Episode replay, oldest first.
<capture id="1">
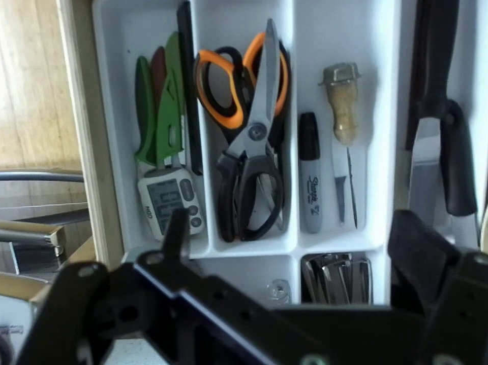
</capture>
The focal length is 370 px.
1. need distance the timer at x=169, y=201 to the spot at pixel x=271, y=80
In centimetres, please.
Somewhere around 17.7 cm.
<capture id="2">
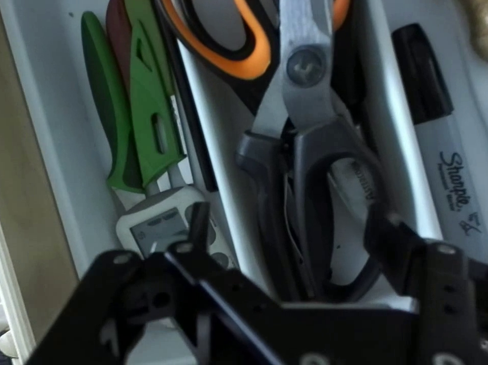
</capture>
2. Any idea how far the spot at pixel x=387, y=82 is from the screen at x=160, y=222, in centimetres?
Approximately 14.8 cm.
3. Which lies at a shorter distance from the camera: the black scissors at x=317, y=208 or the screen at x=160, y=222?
It's the black scissors.
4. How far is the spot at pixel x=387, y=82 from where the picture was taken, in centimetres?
It's about 18.1 cm away.
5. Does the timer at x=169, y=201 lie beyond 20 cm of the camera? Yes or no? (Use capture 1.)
Yes.
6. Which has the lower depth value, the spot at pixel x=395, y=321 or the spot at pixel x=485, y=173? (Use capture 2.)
Going with the spot at pixel x=395, y=321.
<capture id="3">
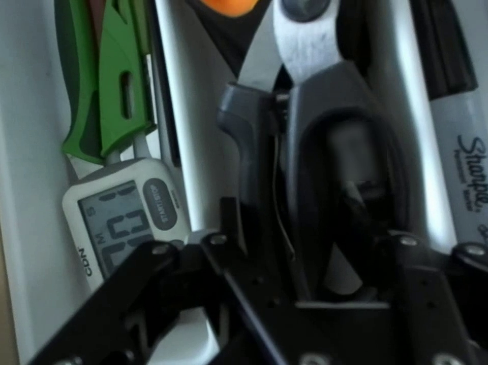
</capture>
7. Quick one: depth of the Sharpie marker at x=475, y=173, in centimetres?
16.2 cm from the camera.
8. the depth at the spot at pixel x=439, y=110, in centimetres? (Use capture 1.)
Its depth is about 38.4 cm.
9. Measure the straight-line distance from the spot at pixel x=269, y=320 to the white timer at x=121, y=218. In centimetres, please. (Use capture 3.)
Somewhere around 12.9 cm.
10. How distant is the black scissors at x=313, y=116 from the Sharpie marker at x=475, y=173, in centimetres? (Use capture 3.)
7.7 cm or so.
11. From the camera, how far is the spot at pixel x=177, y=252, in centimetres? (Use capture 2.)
Roughly 11.6 cm from the viewpoint.
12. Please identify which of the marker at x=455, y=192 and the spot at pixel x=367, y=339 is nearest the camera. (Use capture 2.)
the spot at pixel x=367, y=339
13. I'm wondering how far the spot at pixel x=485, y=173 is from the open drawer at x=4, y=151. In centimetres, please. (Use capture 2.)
About 25.3 cm, straight-line.
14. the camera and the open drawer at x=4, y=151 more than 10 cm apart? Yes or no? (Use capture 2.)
Yes.
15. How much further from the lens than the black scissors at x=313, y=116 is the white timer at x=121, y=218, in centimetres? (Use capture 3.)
Around 5.1 cm deeper.
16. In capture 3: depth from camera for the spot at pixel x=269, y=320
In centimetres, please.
8.1 cm from the camera.
